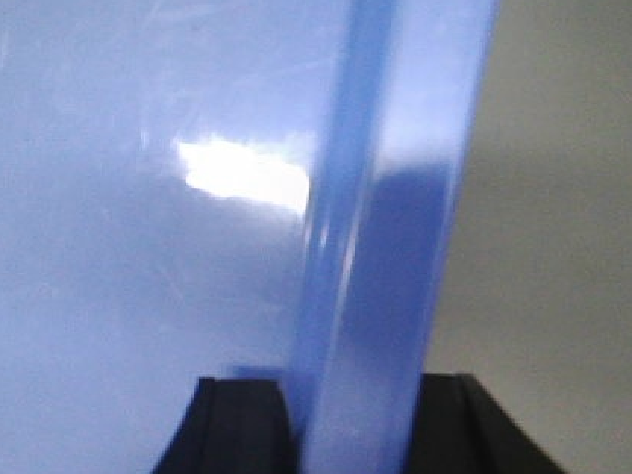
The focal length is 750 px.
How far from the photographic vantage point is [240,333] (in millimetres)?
149

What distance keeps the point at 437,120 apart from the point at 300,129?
48 mm

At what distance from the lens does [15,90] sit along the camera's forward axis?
145 millimetres

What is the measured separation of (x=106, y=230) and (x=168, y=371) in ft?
0.10

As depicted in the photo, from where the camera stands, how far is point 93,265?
148 mm

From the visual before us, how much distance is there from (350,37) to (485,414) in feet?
0.26

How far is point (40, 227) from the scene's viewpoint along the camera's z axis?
0.15 m

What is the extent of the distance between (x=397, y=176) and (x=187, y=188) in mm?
59

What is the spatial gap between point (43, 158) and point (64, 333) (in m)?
0.04

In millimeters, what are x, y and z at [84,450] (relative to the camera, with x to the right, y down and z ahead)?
(-46, 43, 151)

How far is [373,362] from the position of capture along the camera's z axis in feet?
0.32

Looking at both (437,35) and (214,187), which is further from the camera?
(214,187)

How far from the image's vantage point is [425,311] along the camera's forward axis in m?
0.10

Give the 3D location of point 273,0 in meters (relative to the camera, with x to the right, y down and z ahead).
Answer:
(-0.008, -0.046, 0.144)

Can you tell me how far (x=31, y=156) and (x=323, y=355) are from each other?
7.6 centimetres

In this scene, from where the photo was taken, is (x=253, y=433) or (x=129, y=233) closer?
(x=253, y=433)

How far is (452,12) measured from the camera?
9.8cm

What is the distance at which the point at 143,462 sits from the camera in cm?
15.2

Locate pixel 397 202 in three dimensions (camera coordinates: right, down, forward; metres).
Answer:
(0.011, -0.005, 0.101)

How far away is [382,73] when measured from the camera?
10.7 centimetres

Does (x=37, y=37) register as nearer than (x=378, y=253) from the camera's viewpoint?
No
